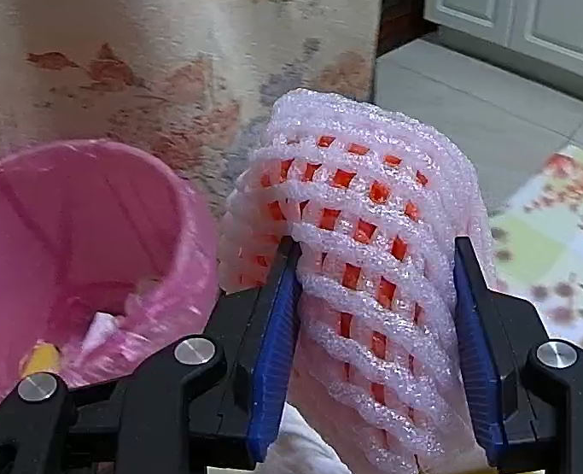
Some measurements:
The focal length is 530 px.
Camera-to-spot at [295, 278] range?
The depth is 110 millimeters.

Between the spot at [217, 360] and the spot at [518, 62], what's the distance?
Roughly 1896 millimeters in a straight line.

For this image, determine the depth of the spot at [161, 298].
Approximately 279 millimeters.

Estimate depth: the spot at [422, 38].
The camera is 1963 millimeters from the spot at [422, 38].

